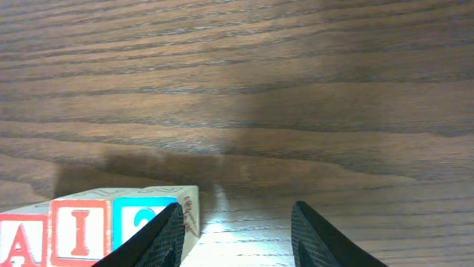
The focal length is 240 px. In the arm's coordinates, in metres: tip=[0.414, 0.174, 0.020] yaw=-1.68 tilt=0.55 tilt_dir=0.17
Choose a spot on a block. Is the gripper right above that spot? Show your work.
Block: pixel (138, 205)
Going straight down, the gripper lands at: (244, 206)
Offset right in the image ≈ -0.041 m
Offset up in the image ≈ 0.005 m
Image right, in the arm's axes = (cos(yaw), sin(yaw)) = (cos(-1.68), sin(-1.68)) = (-0.109, -0.994)
Image up, in the arm's axes = (-sin(yaw), cos(yaw)) = (0.994, -0.109)
Move = offset right · image right + offset up · image up = -0.041 · (-0.109, -0.994) + 0.005 · (0.994, -0.109) = (0.009, 0.040) m
Goal = tip + move = (0.414, 0.174) + (0.009, 0.040) = (0.423, 0.214) m
Distance to move = √(0.009² + 0.040²) = 0.041 m
Lined up (within 0.02 m)? 0.041 ≥ 0.02, so no
